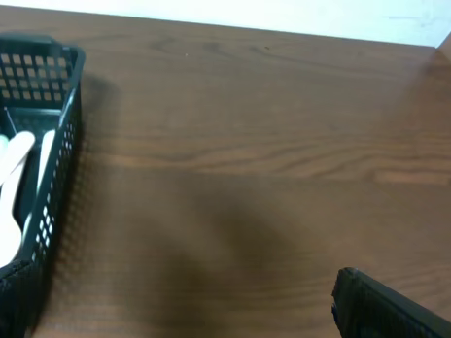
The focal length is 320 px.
With 70 cm more along my pointing direction, would I still be short of the black basket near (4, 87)? Write 1 for yes and 0 for no.
0
Please give the horizontal and the vertical move that line up the jaws with the black basket. (in cm)
Left: 20.8 cm, up: 1.1 cm
